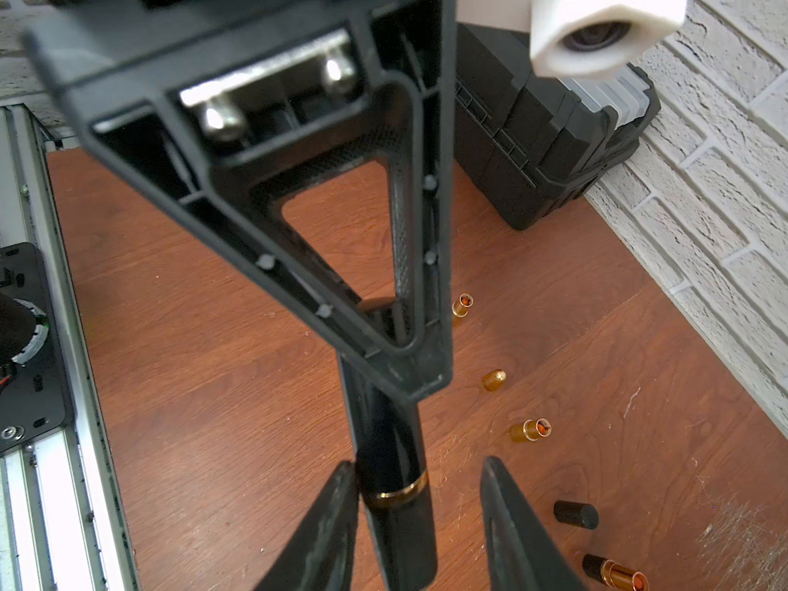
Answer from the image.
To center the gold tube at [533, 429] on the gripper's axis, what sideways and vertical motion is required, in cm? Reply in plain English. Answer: It's 10.9 centimeters to the right and 18.4 centimeters down in the gripper's frame.
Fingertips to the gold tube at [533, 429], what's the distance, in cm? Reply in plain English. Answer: Around 28.3 centimeters, I'd say.
